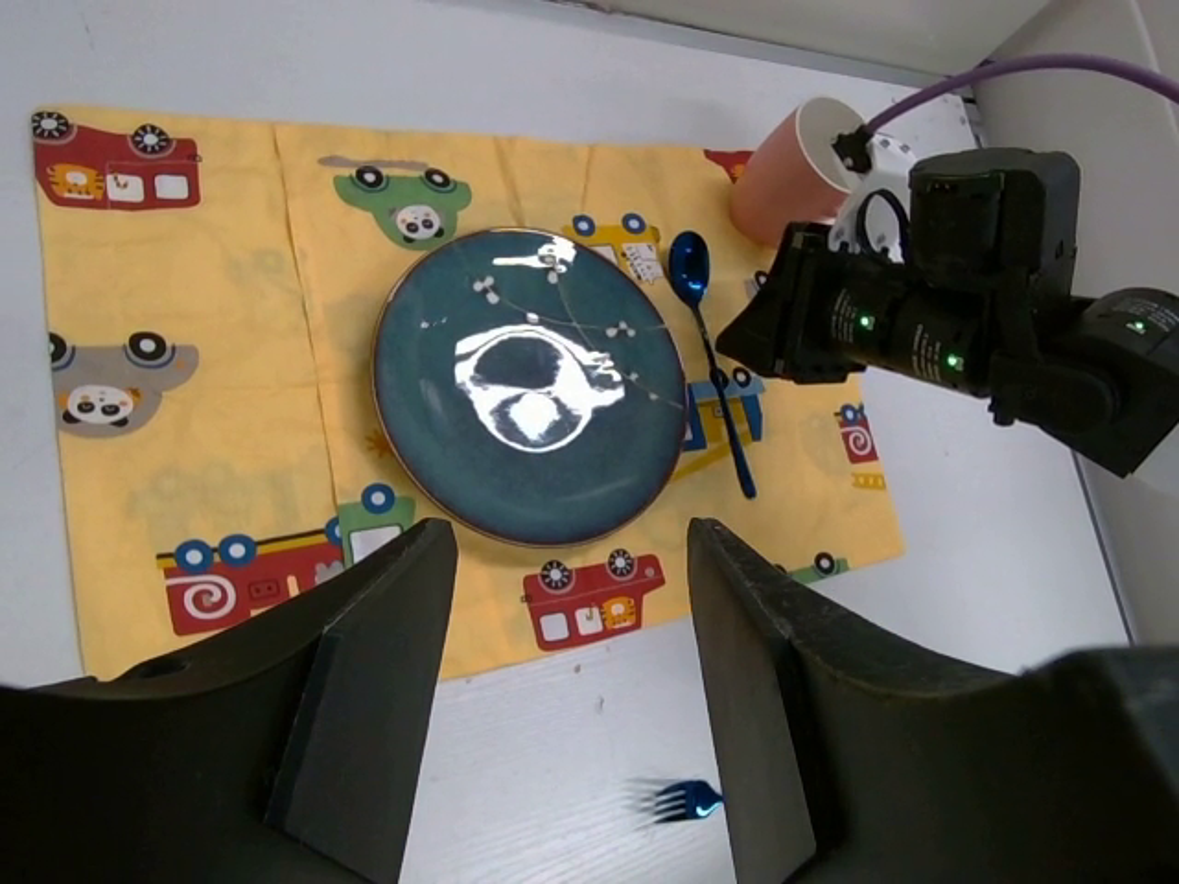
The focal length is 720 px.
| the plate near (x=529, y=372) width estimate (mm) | 210 |
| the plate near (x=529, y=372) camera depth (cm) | 47.5 |
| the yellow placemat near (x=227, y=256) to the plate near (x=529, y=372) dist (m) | 0.193 |
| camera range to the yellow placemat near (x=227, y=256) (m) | 0.424 |
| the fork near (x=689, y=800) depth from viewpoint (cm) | 46.7 |
